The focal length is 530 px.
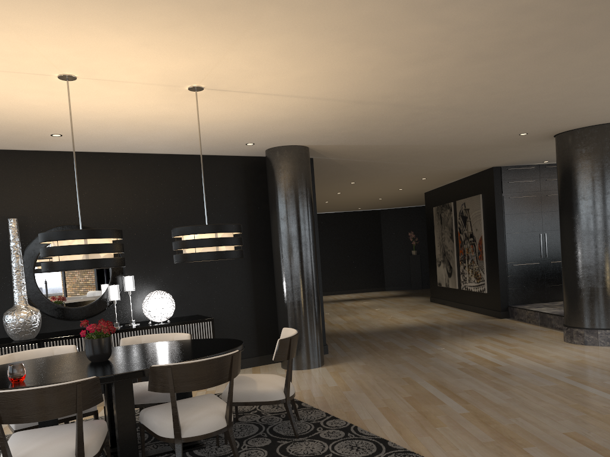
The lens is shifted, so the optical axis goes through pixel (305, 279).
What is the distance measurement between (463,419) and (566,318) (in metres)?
3.55

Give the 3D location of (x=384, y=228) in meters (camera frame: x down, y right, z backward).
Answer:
(-1.69, 2.65, -17.55)

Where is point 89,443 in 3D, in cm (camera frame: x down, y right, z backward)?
(96, -126, -308)

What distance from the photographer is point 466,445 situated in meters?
3.67

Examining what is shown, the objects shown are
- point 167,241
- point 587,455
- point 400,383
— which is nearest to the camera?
point 587,455

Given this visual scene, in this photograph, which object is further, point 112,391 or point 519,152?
point 519,152

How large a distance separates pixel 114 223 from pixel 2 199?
1129 mm

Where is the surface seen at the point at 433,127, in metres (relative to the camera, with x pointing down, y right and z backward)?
(-1.71, 1.45, -5.90)

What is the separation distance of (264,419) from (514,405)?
2136 mm

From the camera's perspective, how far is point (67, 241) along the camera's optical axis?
11.3 ft

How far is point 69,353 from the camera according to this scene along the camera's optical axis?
13.6ft

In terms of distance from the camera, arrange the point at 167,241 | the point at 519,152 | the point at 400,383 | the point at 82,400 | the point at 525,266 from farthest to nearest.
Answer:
the point at 525,266
the point at 519,152
the point at 167,241
the point at 400,383
the point at 82,400

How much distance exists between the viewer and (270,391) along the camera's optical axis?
3.98 meters

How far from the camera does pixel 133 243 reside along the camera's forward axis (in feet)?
20.1

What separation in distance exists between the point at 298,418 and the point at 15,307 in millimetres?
3040

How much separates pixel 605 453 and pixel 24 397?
3505 mm

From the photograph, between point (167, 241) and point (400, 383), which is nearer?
point (400, 383)

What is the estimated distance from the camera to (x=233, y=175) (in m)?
6.71

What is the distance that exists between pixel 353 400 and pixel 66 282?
11.1 ft

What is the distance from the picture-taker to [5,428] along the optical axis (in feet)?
16.0

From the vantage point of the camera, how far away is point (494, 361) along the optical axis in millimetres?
6172

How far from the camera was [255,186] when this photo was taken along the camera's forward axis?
685cm

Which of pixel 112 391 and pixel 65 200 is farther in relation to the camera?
pixel 65 200
